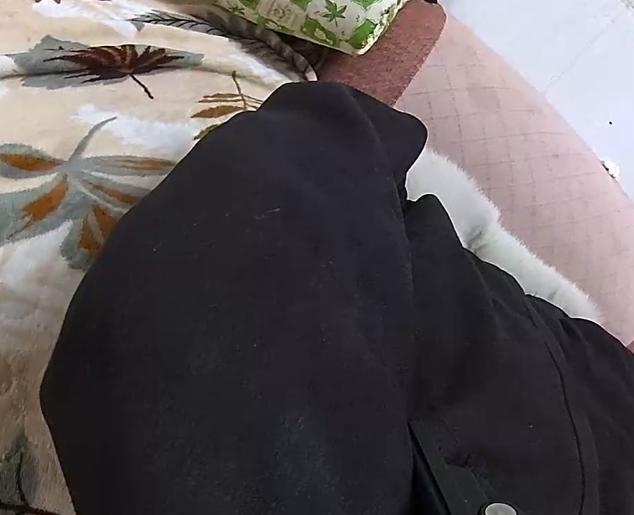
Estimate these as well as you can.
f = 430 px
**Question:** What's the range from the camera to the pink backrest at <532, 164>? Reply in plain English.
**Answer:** Somewhere near 53.0 cm.

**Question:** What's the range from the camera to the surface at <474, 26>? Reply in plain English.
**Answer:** Somewhere near 66.2 cm.

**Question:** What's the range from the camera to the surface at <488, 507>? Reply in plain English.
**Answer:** Somewhere near 7.1 cm.

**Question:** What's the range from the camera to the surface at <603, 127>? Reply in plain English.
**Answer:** Somewhere near 71.5 cm.

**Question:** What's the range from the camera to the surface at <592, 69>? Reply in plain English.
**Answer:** Somewhere near 65.4 cm.

